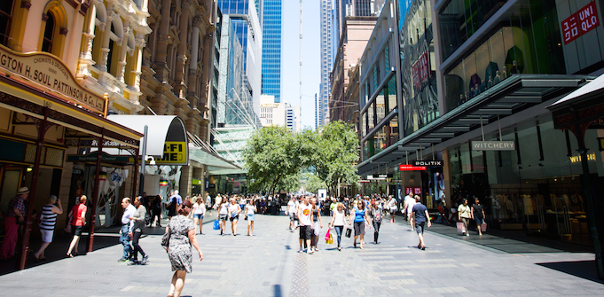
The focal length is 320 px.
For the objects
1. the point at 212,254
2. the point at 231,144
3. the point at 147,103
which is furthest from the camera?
the point at 231,144

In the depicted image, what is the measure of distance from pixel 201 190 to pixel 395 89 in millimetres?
22081

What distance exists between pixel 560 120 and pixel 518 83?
1.91 metres

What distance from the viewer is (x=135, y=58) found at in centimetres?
1858

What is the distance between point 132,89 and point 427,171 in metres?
21.3

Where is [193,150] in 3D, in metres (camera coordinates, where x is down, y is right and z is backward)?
(0.11, -6.72, -19.86)

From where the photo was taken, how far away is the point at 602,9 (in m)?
10.1

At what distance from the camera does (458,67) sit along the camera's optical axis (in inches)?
743

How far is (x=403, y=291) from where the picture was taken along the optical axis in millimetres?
6328

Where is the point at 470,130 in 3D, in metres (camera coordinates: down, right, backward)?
(-0.94, 8.95, -16.97)

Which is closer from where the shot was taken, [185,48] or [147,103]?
[147,103]

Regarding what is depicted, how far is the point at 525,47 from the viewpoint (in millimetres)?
13242

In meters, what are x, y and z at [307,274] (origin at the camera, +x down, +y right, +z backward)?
(3.04, 0.13, -7.71)

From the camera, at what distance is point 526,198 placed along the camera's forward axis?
14328mm

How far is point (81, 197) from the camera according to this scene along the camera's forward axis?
9086 millimetres

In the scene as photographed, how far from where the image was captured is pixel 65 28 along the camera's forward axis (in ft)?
42.2

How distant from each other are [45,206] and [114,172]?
842 cm

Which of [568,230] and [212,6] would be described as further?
[212,6]

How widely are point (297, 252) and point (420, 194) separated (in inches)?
716

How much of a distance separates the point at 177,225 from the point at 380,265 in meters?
5.68

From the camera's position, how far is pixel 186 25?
27.9m

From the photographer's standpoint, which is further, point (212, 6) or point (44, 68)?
point (212, 6)

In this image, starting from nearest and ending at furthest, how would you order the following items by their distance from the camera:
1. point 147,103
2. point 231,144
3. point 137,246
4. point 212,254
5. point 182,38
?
point 137,246, point 212,254, point 147,103, point 182,38, point 231,144
